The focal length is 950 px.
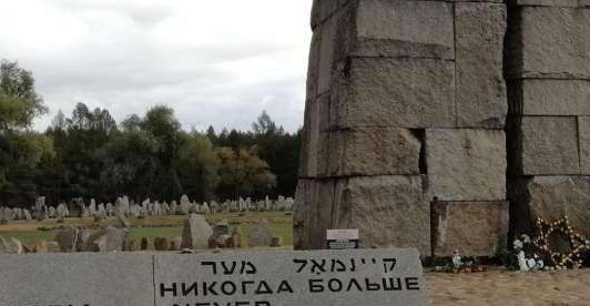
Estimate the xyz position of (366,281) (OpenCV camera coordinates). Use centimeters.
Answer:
(34, 60, 451)

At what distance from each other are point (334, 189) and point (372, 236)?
2.16 feet

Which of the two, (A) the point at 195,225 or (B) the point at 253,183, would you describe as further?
(B) the point at 253,183

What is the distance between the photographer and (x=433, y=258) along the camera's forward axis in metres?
8.83

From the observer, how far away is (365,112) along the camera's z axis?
8712 millimetres

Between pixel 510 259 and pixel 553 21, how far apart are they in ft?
7.94

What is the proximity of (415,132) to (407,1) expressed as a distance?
1.25 metres

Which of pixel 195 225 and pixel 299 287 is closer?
pixel 299 287

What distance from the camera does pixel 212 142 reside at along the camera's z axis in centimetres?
5951

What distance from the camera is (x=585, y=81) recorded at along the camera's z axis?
9263 mm

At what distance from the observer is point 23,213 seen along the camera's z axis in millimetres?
32389

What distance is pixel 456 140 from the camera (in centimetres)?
892

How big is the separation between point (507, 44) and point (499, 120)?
0.83 meters

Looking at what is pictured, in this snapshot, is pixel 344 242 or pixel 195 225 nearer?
pixel 344 242

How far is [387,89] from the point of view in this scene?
8783mm

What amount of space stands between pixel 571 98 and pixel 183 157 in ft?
139

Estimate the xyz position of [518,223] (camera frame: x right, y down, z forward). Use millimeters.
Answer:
(2176, 688, 9137)

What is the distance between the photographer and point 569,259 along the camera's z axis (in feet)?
28.9

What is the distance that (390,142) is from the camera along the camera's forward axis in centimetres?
874

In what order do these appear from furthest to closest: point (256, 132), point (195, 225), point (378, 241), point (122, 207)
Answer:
1. point (256, 132)
2. point (122, 207)
3. point (195, 225)
4. point (378, 241)

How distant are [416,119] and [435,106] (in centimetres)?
23

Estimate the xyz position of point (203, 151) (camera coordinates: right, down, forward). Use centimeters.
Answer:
(-472, -11, 5030)

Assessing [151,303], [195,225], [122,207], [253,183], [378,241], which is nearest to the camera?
[151,303]
